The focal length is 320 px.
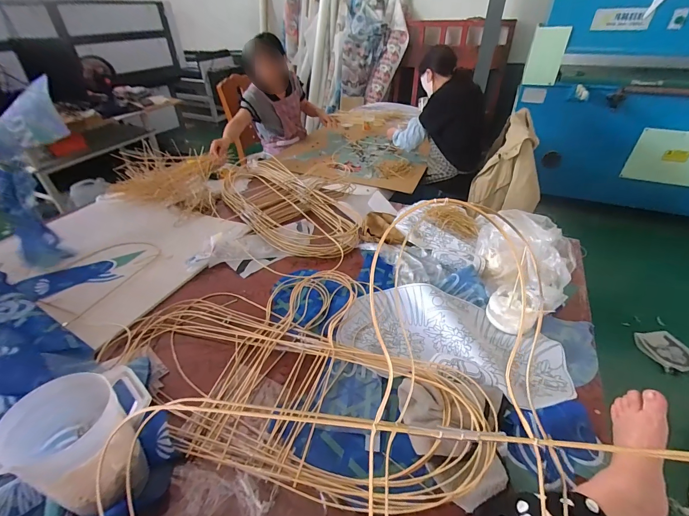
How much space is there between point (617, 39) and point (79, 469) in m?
2.792

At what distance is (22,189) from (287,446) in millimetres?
1342

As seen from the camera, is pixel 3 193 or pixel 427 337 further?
pixel 3 193

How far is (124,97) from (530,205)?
2.699 m

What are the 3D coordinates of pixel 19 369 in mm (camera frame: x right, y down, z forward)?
(-672, 231, 666)

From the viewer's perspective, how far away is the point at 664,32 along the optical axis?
171.2cm

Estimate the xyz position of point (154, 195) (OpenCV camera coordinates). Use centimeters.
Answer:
(-74.4, -24.7, 126.4)

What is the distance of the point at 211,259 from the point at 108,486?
647 mm

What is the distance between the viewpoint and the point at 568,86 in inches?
80.17

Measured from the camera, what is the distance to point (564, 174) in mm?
2382

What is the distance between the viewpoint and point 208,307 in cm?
89.8

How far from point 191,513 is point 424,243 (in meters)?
0.848

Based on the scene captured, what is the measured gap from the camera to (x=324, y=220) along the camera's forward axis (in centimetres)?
117.6

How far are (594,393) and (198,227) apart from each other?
1211 millimetres

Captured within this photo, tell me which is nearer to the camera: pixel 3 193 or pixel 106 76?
pixel 3 193

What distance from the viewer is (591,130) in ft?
6.961

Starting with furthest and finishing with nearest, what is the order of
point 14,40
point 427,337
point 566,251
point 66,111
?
point 66,111 → point 14,40 → point 566,251 → point 427,337

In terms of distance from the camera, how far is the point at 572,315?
835 millimetres

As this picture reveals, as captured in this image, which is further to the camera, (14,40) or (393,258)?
(14,40)

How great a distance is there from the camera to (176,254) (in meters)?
1.099

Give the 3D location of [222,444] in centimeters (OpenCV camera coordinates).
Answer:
(-22.1, 33.9, 58.5)

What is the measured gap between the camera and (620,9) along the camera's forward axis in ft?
5.701

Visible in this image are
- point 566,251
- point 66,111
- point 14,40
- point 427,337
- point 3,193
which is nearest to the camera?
point 427,337
